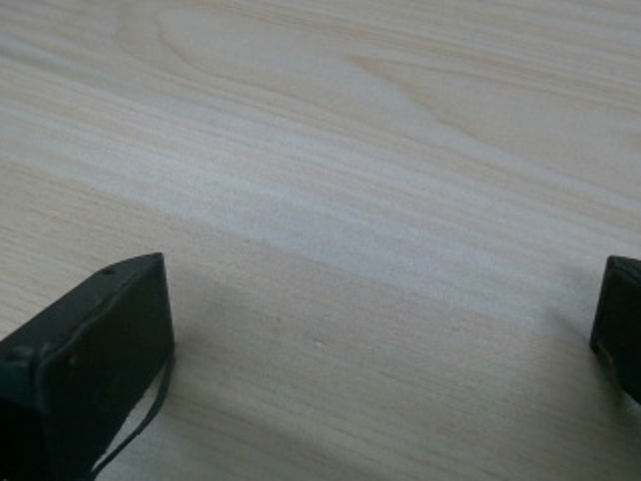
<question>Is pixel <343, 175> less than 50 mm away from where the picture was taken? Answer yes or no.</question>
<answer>no</answer>
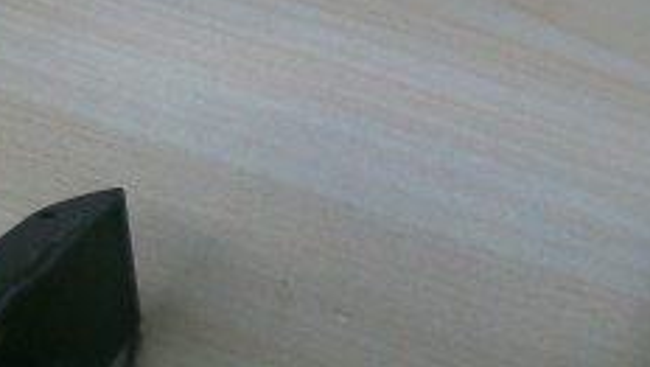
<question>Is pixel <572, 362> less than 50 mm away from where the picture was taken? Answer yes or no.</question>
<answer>no</answer>
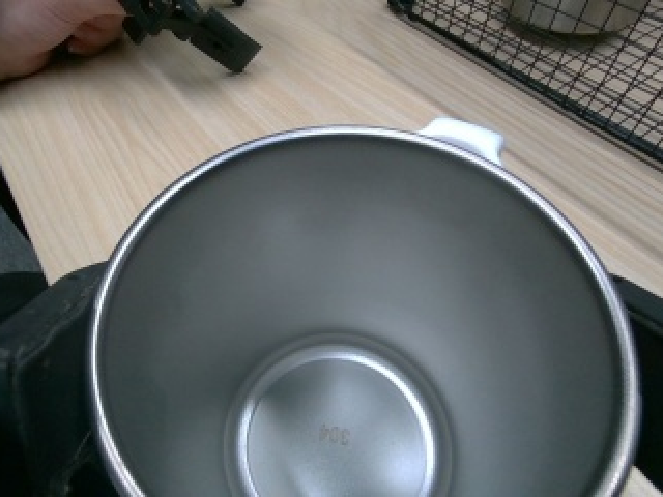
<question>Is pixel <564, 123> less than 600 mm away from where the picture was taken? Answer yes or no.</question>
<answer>yes</answer>
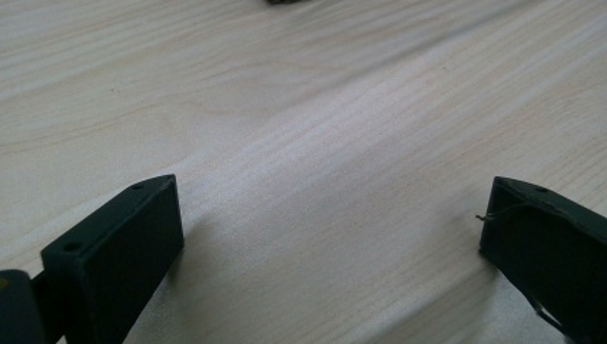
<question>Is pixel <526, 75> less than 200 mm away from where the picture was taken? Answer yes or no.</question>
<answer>yes</answer>
